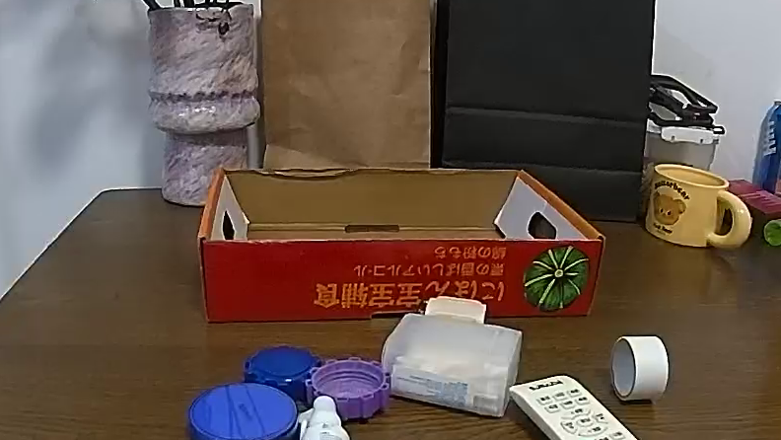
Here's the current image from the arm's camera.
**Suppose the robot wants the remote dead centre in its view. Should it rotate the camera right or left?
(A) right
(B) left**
A

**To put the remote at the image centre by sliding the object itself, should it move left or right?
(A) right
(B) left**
B

